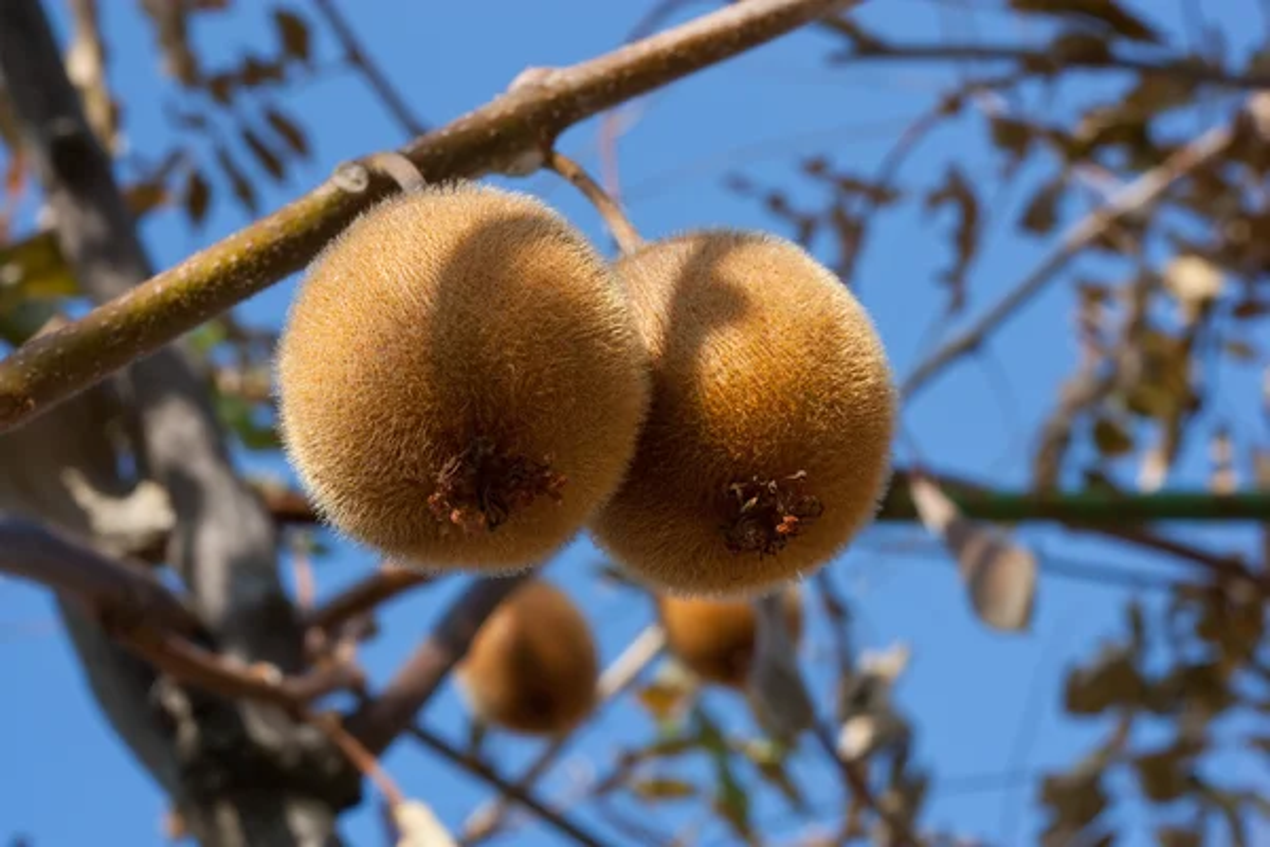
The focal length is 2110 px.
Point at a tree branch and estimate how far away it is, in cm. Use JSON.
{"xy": [1074, 246], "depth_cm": 71.2}
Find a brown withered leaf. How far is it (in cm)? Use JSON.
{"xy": [981, 560], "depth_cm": 43.7}
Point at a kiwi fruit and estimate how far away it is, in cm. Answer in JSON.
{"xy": [462, 380], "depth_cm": 30.8}
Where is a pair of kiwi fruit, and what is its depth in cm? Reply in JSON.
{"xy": [583, 394], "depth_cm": 31.3}
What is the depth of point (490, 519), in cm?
31.5
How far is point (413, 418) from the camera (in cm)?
31.0
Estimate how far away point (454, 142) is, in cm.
33.1
